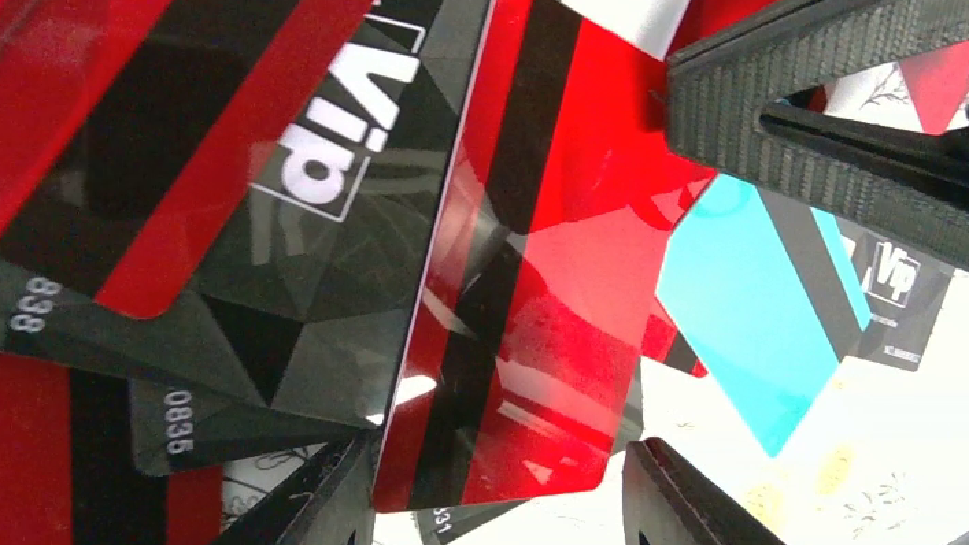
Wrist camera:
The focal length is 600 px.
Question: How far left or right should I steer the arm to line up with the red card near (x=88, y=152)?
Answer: 5 cm left

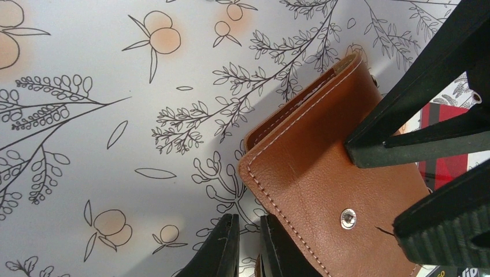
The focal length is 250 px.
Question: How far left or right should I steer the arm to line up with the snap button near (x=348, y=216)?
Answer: 4 cm right

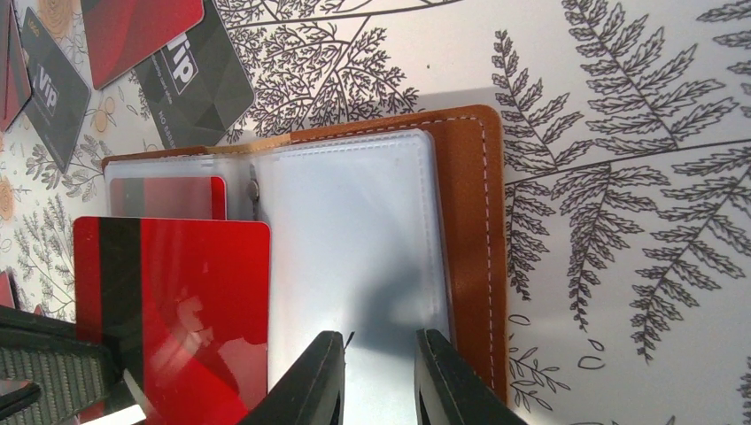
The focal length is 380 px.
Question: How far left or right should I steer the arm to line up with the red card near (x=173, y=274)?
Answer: 6 cm left

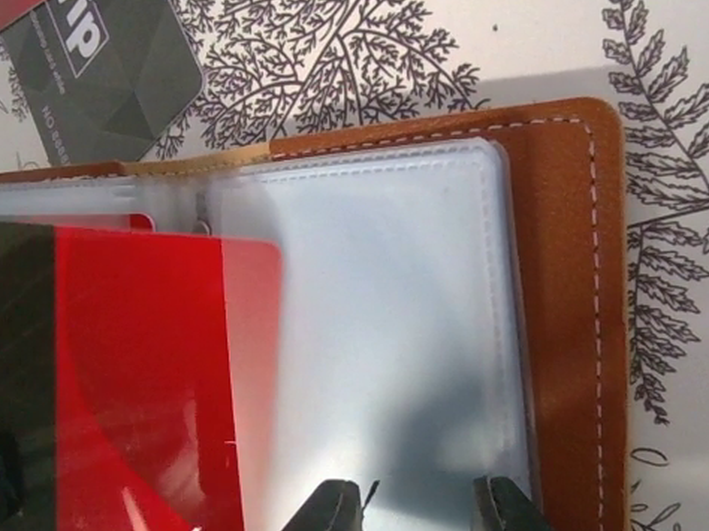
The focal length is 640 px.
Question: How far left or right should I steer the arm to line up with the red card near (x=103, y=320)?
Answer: 5 cm left

